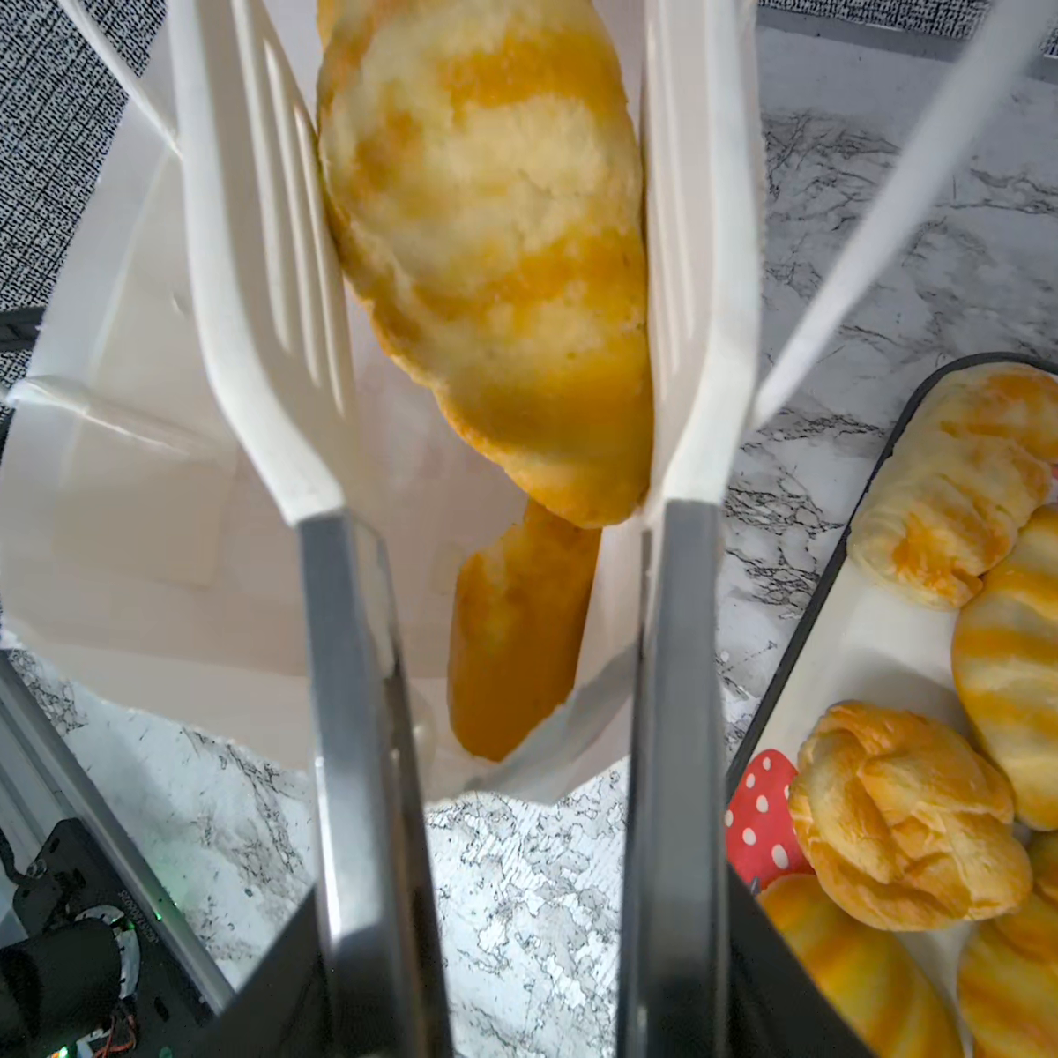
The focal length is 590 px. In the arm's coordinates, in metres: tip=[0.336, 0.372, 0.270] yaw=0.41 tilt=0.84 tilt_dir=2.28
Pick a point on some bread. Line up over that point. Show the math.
Bread: at (493, 230)
Spot straight below the gripper: (674, 754)
Offset right in the image ~ 0.003 m
Offset up in the image ~ 0.092 m
Image right, in the arm's axes = (cos(yaw), sin(yaw)) = (cos(0.41), sin(0.41)) = (0.917, 0.399)
Image up, in the arm's axes = (-sin(yaw), cos(yaw)) = (-0.399, 0.917)
Move = offset right * image right + offset up * image up = 0.003 * (0.917, 0.399) + 0.092 * (-0.399, 0.917) = (-0.034, 0.086) m
New position = tip + move = (0.336, 0.372) + (-0.034, 0.086) = (0.302, 0.458) m
Distance to move = sqrt((-0.034)**2 + 0.086**2) = 0.092 m
Already lined up (within 0.02 m)? 0.092 >= 0.02, so no
